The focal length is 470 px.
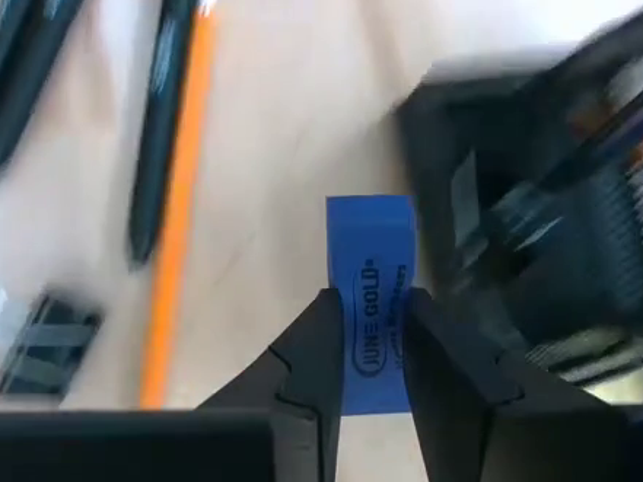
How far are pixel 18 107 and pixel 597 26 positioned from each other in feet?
0.751

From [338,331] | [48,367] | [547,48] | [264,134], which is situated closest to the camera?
[338,331]

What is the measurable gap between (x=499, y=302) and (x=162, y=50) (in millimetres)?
148

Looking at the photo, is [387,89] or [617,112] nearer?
[617,112]

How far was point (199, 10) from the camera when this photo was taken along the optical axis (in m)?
0.170

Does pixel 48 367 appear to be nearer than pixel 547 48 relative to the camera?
Yes

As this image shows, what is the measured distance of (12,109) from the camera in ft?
0.501

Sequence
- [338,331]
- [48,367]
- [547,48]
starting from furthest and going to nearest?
1. [547,48]
2. [48,367]
3. [338,331]

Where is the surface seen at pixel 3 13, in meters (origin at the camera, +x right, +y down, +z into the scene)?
(-0.102, -0.073, 0.154)

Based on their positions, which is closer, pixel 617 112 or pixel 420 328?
pixel 420 328

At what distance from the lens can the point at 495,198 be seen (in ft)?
0.554

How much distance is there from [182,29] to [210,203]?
6.1 cm

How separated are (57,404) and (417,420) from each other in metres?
0.126

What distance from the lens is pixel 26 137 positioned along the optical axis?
0.160 meters

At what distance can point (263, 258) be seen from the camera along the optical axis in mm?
172

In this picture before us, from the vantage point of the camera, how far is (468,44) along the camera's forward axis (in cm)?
19.1

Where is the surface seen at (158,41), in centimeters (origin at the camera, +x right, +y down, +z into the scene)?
(-5.7, -6.9, 16.6)

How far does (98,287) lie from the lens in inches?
6.36

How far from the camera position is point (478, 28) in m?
0.192

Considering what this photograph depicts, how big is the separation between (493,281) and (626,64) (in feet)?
0.274

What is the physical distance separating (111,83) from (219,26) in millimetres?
43

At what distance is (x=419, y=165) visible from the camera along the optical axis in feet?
0.576

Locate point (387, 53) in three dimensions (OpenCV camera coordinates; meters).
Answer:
(0.026, -0.074, 0.184)
